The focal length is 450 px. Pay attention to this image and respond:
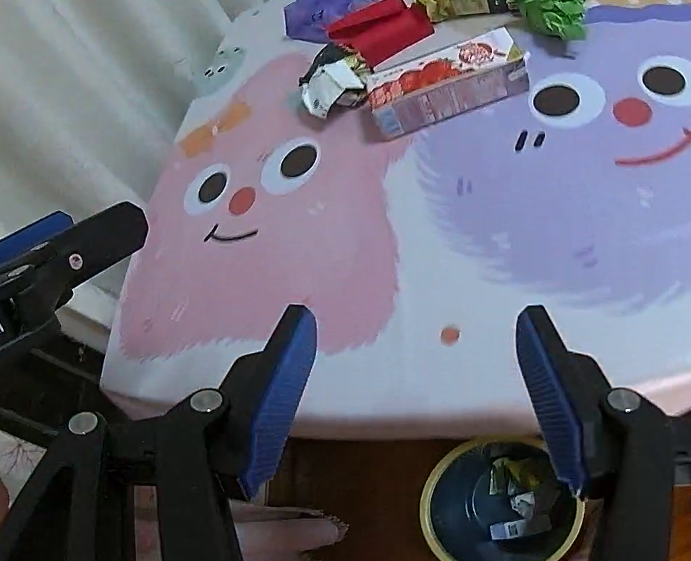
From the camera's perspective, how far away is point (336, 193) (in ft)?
1.301

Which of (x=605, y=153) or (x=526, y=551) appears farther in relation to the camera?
(x=526, y=551)

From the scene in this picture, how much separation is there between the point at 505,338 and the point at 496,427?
0.203ft

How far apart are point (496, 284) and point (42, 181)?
54.5 cm

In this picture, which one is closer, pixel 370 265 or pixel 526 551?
pixel 370 265

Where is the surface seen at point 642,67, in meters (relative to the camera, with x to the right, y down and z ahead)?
(0.264, -0.184, 0.298)

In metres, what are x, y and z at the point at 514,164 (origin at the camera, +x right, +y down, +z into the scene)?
(0.133, -0.090, 0.324)

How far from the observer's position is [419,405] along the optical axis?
0.288 metres

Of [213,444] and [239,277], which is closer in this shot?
[213,444]

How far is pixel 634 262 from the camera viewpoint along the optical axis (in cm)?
25.1

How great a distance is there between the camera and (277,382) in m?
0.099

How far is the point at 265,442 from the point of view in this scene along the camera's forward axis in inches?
3.46

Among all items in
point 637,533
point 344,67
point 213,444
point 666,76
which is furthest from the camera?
point 344,67

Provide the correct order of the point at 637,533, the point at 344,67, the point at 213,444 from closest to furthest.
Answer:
the point at 637,533 → the point at 213,444 → the point at 344,67

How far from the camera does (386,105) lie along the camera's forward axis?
357 mm

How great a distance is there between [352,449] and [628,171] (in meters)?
0.831

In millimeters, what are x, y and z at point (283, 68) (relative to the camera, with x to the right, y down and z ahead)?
(-90, -276, 541)

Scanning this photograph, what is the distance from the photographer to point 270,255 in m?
0.401

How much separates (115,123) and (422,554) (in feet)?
3.056

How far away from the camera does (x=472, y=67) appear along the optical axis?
32.8 centimetres

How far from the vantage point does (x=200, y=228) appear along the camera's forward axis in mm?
463

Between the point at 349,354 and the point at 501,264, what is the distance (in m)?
0.128

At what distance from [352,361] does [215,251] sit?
0.196m
